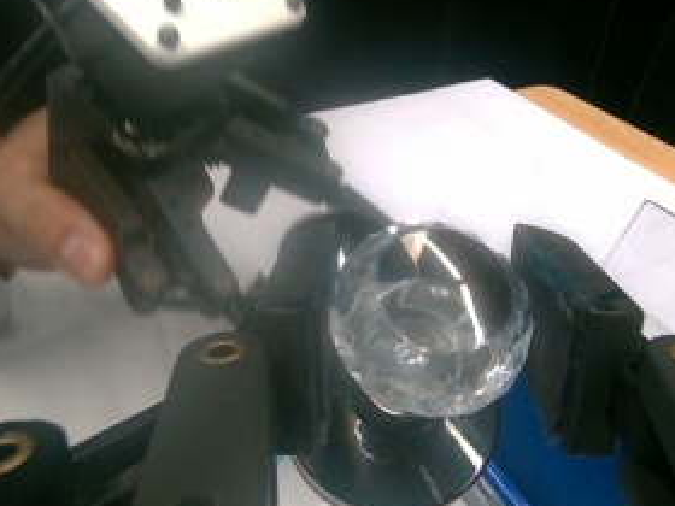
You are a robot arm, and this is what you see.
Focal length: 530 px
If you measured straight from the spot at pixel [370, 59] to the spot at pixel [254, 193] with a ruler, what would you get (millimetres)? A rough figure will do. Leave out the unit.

1058

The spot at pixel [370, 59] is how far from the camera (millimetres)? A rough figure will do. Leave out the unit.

1199

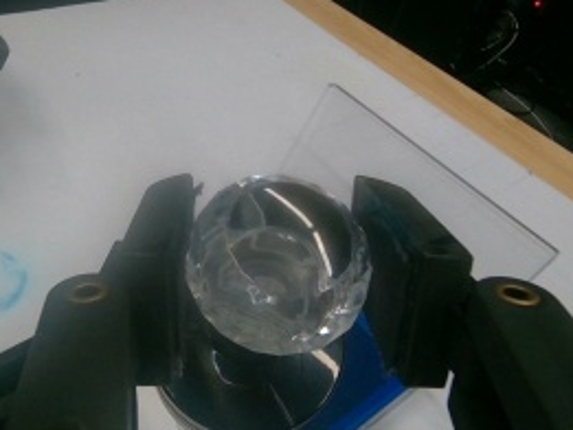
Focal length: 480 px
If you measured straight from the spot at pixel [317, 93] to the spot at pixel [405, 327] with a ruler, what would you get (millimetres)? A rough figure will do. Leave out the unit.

368

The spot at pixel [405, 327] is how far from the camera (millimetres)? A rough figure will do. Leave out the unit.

83

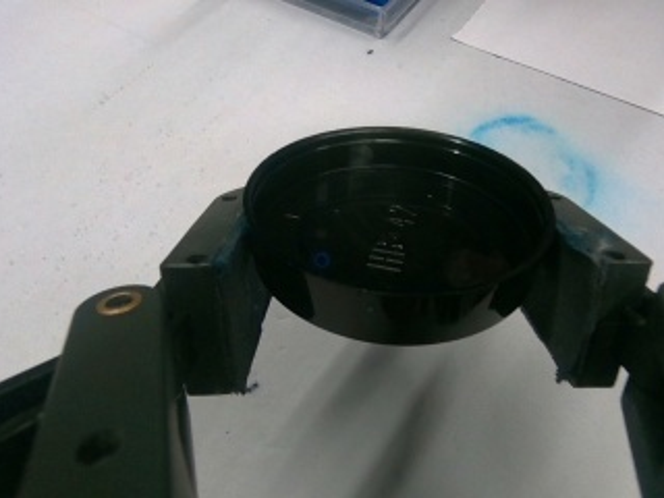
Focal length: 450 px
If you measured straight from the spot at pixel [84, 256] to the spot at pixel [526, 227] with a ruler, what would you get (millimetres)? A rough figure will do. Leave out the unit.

139

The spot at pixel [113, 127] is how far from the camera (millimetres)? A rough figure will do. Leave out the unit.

183

